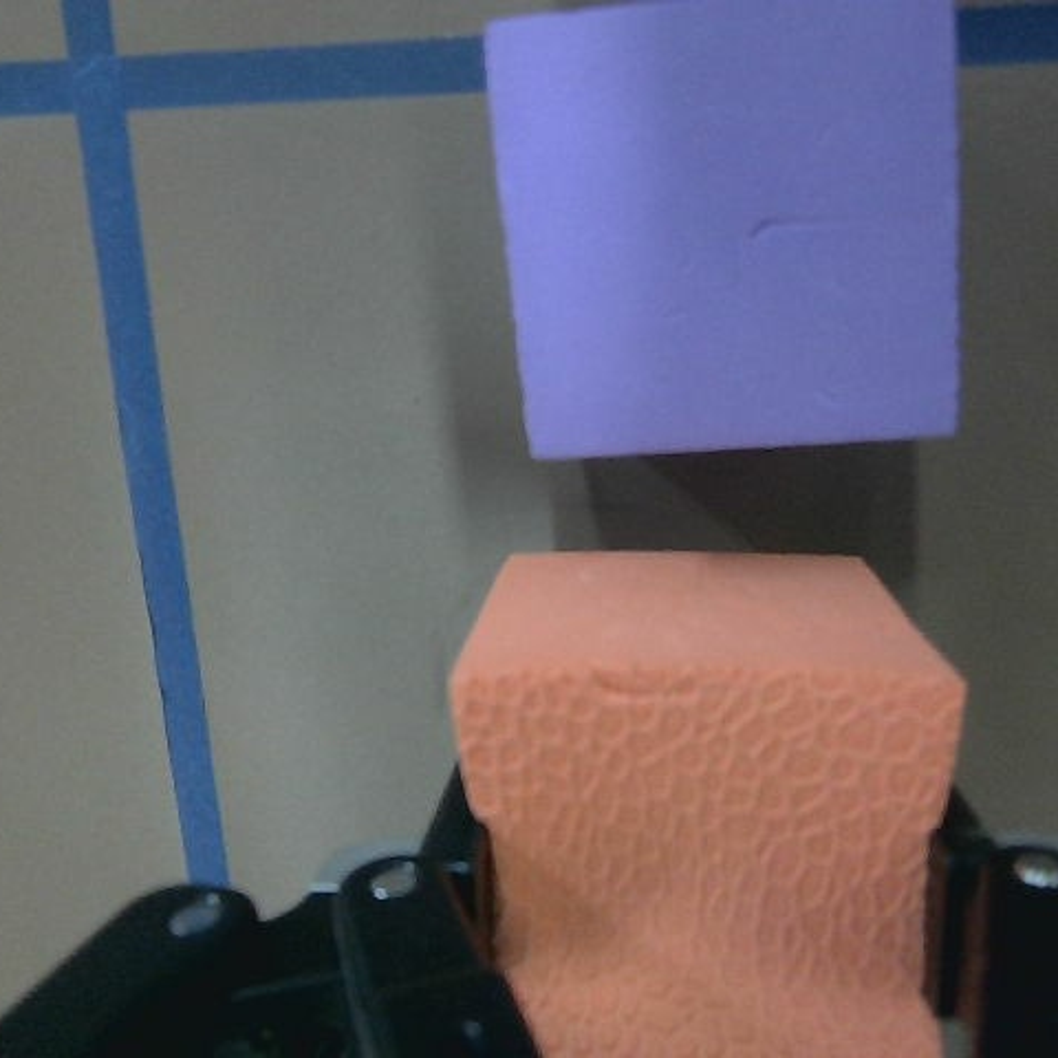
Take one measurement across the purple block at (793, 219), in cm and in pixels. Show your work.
Actual size ≈ 6.0 cm
Edges: (505, 235), (959, 210)
Size in pixels = √((959 − 505)² + (235 − 210)²) = 455 px
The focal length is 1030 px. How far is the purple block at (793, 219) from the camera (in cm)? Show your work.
Depth = focal length × actual size ÷ size in pixels = 1030 × 6.0 ÷ 455 = 13.6 cm
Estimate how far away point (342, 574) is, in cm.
21.8
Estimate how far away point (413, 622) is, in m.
0.220
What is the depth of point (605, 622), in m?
0.135
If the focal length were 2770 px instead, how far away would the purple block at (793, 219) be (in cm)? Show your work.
Depth = focal length × actual size ÷ size in pixels = 2770 × 6.0 ÷ 455 = 36.5 cm
